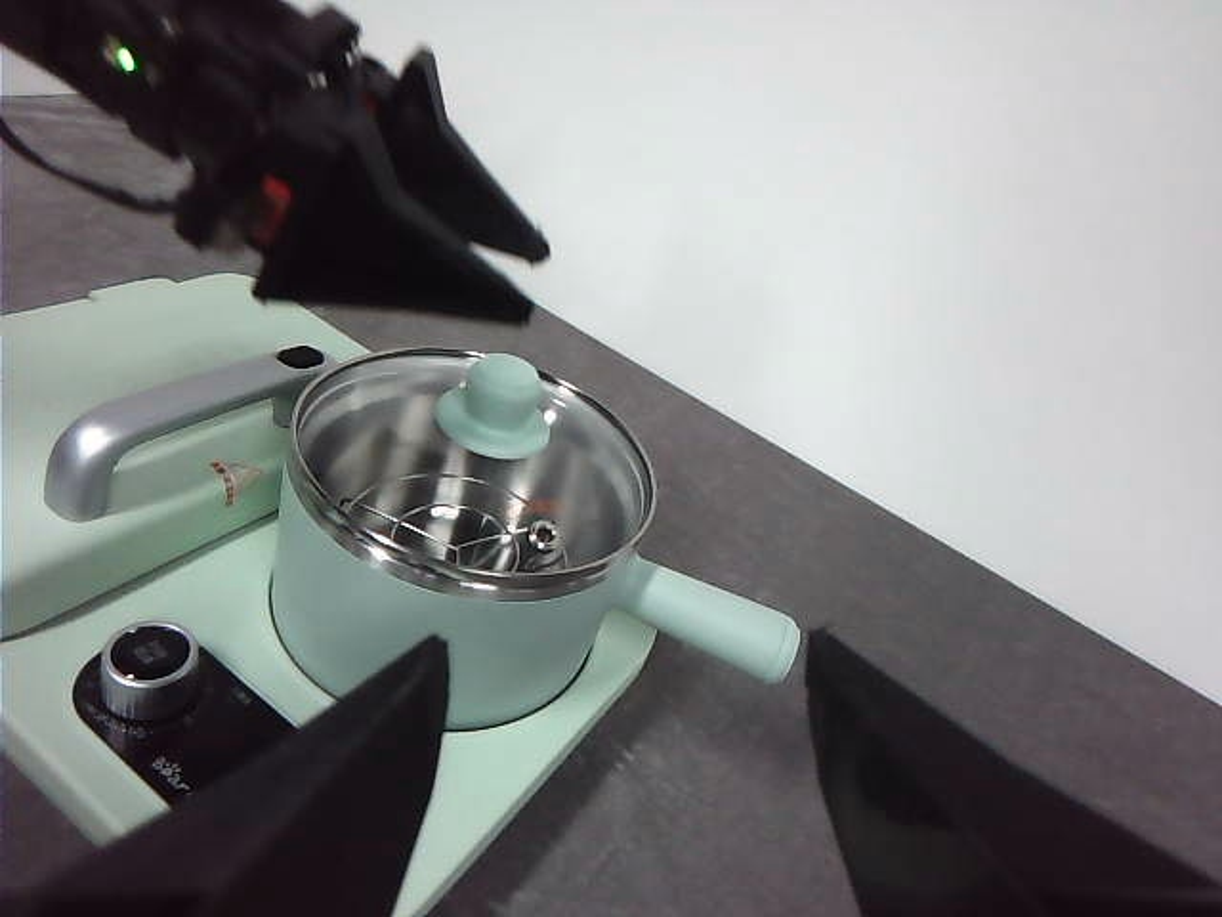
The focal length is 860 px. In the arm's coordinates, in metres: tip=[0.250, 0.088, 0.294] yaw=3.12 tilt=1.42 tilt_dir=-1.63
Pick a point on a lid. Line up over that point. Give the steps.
Lid: pixel (461, 469)
Going straight down, the gripper lands: below the image
Error right in the image ≈ -0.042 m
Error up in the image ≈ 0.277 m
Image right, in the arm's axes = (cos(yaw), sin(yaw)) = (cos(3.12), sin(3.12)) = (-1.000, 0.022)
Image up, in the arm's axes = (-sin(yaw), cos(yaw)) = (-0.022, -1.000)
Move = error right × image right + error up × image up = -0.042 × (-1.000, 0.022) + 0.277 × (-0.022, -1.000) = (0.036, -0.278) m
New position = tip + move = (0.250, 0.088) + (0.036, -0.278) = (0.286, -0.190) m
Distance to move = √(0.036² + (-0.278)²) = 0.280 m
Lined up before moving (within 0.02 m)? 0.280 ≥ 0.02, so no
